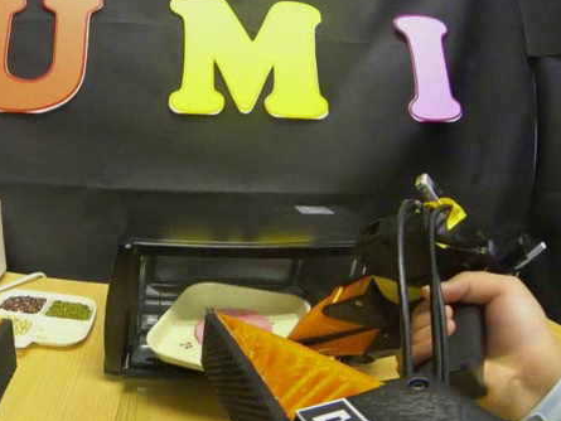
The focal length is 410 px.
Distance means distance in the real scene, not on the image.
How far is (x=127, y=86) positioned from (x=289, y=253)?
1.686 ft

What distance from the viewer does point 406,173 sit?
889mm

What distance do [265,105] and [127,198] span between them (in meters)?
0.344

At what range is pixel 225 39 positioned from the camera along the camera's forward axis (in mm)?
739

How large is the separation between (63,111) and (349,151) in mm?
587

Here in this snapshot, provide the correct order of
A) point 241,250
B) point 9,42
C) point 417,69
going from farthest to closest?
point 417,69, point 9,42, point 241,250

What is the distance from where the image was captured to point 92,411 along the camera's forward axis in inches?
13.24

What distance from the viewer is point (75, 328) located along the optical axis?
0.463 meters

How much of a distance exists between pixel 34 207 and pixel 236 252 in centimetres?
50.2

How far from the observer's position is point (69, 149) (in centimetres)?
66.7

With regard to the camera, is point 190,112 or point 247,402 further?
point 190,112

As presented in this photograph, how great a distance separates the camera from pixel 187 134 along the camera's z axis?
742 millimetres

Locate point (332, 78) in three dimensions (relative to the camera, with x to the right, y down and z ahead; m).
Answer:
(0.126, -0.303, 0.820)

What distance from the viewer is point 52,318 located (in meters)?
0.467

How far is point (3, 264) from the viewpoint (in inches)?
22.34

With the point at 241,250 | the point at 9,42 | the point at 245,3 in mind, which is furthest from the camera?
the point at 245,3

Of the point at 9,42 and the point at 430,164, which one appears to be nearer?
the point at 9,42

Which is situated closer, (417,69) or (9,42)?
(9,42)

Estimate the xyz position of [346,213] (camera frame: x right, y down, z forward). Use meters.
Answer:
(0.096, 0.007, 0.583)

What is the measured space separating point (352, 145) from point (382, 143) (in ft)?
0.250

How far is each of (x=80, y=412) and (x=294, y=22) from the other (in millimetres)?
852

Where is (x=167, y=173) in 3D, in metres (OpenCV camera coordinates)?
(-0.215, -0.080, 0.741)

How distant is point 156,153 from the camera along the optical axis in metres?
0.729
